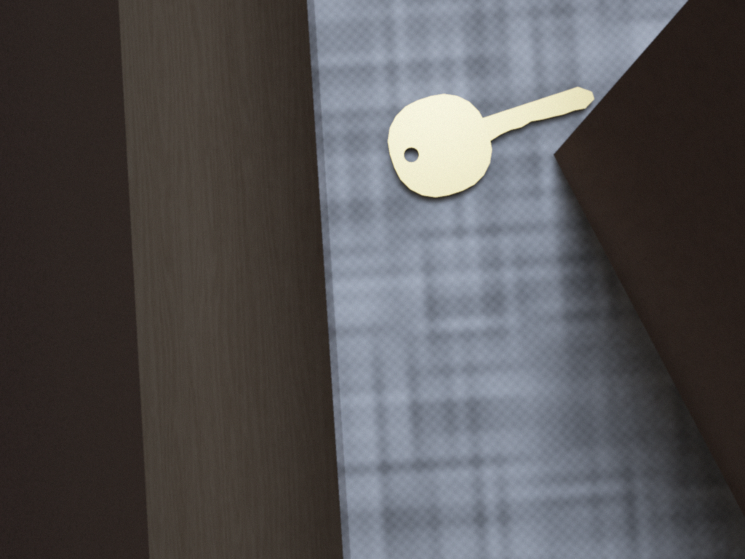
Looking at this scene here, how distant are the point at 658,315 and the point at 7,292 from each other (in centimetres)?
48.8

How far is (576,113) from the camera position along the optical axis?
32.0 centimetres

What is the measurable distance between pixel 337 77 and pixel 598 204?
0.077 m

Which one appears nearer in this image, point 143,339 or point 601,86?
point 601,86

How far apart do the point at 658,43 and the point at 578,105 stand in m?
0.117

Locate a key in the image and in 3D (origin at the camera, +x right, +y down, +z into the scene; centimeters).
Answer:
(461, 138), at (2.3, -3.6, 31.6)

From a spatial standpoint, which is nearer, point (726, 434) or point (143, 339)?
point (726, 434)

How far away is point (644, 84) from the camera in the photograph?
0.714 feet

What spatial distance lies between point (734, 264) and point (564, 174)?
10.4cm

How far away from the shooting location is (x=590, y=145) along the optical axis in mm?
277

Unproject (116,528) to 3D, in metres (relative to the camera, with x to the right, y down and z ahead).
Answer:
(-0.195, 0.190, 0.930)

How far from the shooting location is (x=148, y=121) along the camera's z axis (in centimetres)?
106.9

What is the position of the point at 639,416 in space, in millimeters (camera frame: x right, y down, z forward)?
(69, 35, 315)

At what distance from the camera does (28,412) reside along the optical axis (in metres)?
0.722

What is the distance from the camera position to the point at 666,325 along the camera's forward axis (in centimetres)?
29.3

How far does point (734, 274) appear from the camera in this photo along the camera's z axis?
8.74 inches

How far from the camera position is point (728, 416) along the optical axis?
0.912ft

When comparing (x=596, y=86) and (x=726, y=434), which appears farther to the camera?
(x=596, y=86)
